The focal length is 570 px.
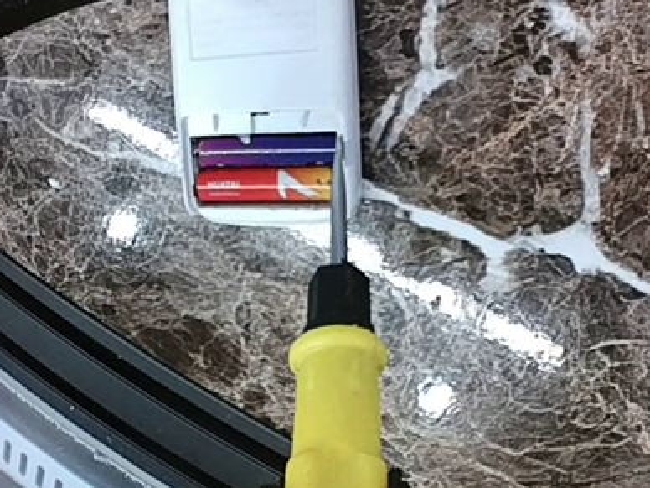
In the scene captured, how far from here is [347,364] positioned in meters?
0.100

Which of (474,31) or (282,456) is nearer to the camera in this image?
(474,31)

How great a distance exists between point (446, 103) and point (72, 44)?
131mm

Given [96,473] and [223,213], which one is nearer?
[223,213]

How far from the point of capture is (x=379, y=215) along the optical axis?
0.571 ft

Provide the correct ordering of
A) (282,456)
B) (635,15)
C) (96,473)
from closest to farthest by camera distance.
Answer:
(635,15) < (282,456) < (96,473)

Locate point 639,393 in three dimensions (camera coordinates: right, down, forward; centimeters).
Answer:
(10.5, 5.1, 17.0)

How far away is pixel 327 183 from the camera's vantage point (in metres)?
0.161

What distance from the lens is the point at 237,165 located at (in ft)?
0.545

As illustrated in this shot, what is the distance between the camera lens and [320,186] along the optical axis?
16.1 centimetres

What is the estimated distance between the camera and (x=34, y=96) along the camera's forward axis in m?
0.192

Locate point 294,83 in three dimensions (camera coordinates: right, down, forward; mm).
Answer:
(-9, -44, 152)

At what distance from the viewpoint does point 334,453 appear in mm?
87

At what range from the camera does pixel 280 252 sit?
7.30 inches

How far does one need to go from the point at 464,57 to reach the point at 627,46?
49 millimetres

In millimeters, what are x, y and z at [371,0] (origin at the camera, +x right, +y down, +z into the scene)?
(13, -71, 157)

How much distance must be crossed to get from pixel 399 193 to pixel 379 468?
0.323 ft

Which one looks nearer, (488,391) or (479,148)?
(479,148)

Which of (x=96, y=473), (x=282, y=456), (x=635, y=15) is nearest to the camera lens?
(x=635, y=15)

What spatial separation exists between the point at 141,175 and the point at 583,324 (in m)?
0.155

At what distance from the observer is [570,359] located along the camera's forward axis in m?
0.172

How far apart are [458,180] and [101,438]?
18.4cm

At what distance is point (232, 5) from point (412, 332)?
0.114 metres
